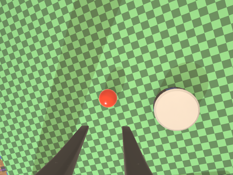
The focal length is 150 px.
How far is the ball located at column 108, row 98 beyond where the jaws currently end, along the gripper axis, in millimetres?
168 millimetres more.
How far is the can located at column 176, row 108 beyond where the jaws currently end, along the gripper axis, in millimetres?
148 millimetres more.
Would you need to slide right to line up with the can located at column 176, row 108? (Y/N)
Y
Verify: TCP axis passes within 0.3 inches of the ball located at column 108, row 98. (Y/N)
N
